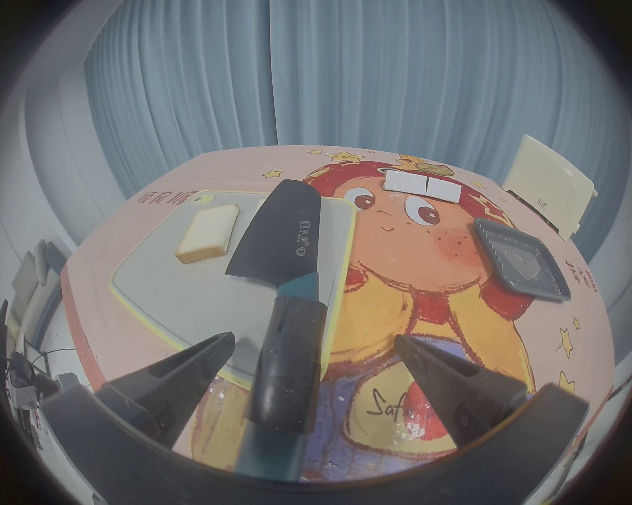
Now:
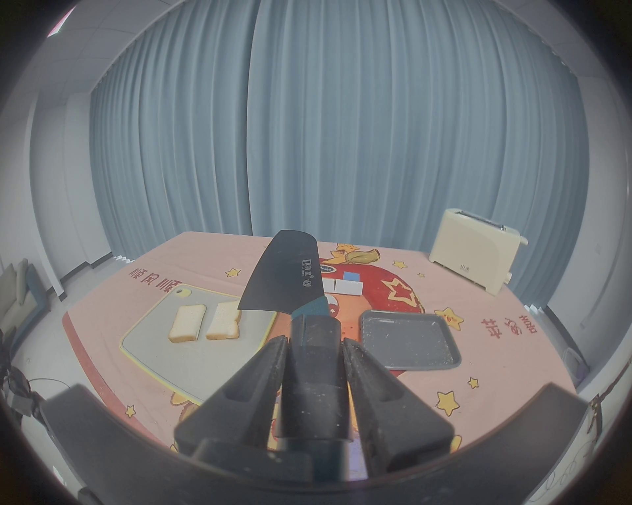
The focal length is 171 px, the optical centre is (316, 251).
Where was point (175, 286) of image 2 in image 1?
[192, 195]
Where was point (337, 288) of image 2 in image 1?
[429, 191]
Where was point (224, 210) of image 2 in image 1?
[246, 136]
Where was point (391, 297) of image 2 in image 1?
[487, 212]
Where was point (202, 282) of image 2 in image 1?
[230, 187]
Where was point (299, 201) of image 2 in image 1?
[334, 120]
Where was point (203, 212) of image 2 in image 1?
[221, 142]
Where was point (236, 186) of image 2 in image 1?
[259, 106]
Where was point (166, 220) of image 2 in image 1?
[181, 159]
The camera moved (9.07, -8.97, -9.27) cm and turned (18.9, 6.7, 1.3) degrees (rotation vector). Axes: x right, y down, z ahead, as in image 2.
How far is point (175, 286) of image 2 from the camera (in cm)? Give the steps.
Match in image 1: (192, 195)
Lens distortion: too large to triangulate
Depth by eye: about 31.7 cm
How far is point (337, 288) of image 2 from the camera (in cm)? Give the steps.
Match in image 1: (429, 191)
Lens distortion: too large to triangulate
Depth by eye: about 33.4 cm
